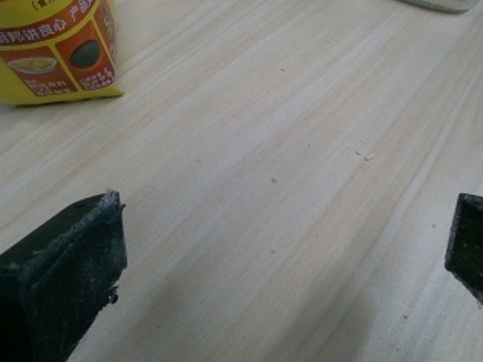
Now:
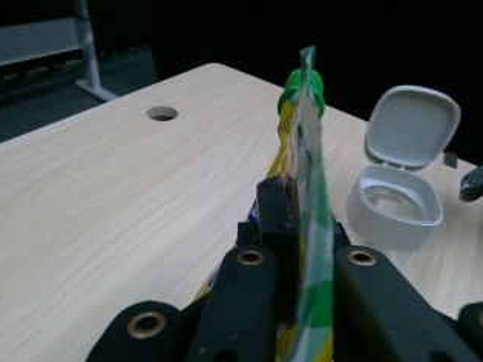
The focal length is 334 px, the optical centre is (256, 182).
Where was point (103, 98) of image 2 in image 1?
out of view
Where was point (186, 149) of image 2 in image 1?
out of view
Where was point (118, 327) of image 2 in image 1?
on the gripper
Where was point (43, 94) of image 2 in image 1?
out of view
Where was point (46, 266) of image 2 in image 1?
out of view
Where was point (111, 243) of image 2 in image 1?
out of view
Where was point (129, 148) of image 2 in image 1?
out of view
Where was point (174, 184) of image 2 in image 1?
out of view
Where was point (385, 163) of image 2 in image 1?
out of view
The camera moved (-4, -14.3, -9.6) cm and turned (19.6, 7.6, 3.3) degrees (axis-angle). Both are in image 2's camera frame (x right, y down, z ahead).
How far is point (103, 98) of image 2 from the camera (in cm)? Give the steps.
Same point in image 1: out of view, so can't triangulate
Depth ≈ 184.3 cm
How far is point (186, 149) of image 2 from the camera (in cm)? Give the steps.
Same point in image 1: out of view, so can't triangulate
Depth ≈ 47.8 cm
